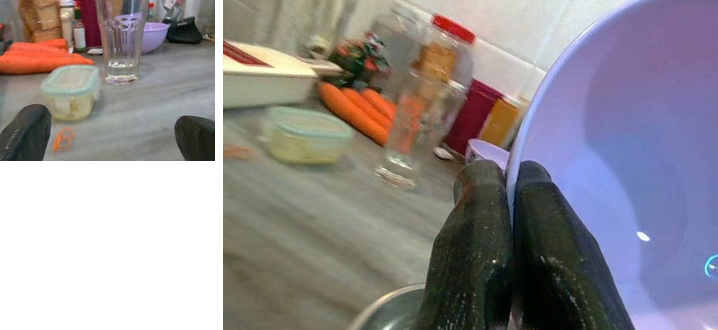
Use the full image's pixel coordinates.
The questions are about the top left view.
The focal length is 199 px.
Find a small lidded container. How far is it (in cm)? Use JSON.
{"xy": [72, 91], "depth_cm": 21.9}
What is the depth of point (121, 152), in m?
0.188
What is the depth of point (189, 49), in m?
0.515
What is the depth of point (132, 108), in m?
0.260
